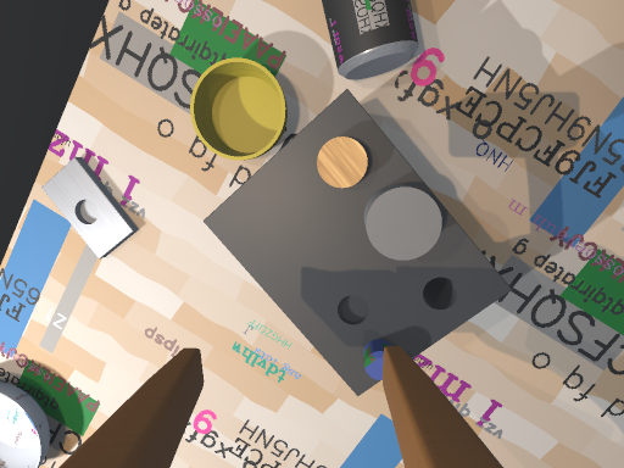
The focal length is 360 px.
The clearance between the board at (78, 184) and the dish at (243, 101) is 9.9cm.
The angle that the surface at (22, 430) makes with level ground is 0°.
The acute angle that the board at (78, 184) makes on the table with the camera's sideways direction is 53°.
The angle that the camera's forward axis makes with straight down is 12°.
